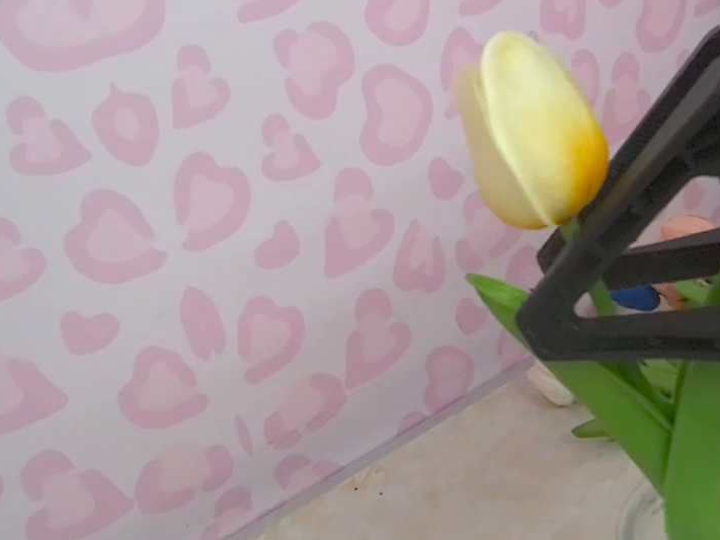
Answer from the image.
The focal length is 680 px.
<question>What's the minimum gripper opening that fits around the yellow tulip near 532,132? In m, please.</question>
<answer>0.03 m, roughly.</answer>
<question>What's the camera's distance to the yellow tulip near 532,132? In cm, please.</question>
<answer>It's roughly 15 cm from the lens.</answer>
